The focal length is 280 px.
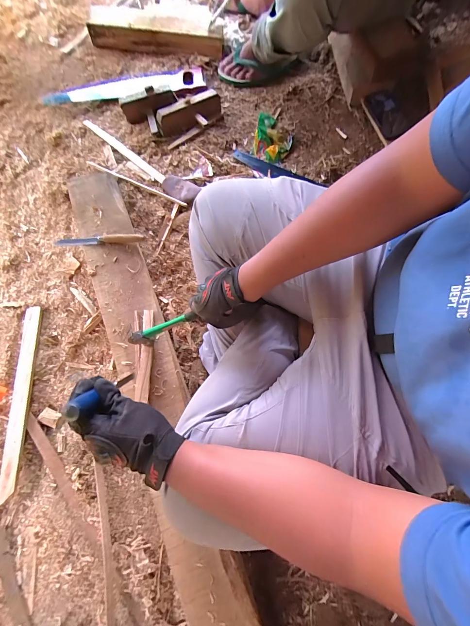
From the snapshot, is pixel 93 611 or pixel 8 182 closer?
pixel 93 611

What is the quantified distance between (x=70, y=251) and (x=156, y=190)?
0.274 metres

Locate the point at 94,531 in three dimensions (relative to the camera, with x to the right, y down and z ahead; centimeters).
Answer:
(-27.7, 43.2, 54.9)

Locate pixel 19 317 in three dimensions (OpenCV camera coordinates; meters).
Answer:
(-0.532, 0.011, 0.684)

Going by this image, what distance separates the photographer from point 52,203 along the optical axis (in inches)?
29.41

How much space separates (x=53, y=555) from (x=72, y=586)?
0.067 metres

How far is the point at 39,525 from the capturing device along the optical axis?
0.564 meters

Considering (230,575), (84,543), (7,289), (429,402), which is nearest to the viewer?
(429,402)

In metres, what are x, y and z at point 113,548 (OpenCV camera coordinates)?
(-0.237, 0.461, 0.544)

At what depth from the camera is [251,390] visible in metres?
0.445

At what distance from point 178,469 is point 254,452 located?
99 mm

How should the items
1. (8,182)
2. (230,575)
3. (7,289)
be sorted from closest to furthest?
1. (230,575)
2. (7,289)
3. (8,182)

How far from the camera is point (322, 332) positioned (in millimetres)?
405

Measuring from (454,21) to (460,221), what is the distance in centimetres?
122.4

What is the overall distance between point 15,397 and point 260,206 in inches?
26.49

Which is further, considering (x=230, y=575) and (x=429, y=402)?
(x=230, y=575)

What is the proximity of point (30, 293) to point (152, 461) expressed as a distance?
592 millimetres

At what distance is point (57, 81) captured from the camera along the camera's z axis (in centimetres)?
85.9

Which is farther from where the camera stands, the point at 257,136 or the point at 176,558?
the point at 257,136

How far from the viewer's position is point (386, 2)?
713 mm

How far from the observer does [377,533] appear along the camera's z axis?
27.6 centimetres

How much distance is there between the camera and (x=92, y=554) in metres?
0.549

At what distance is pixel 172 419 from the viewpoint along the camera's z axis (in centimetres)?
55.6
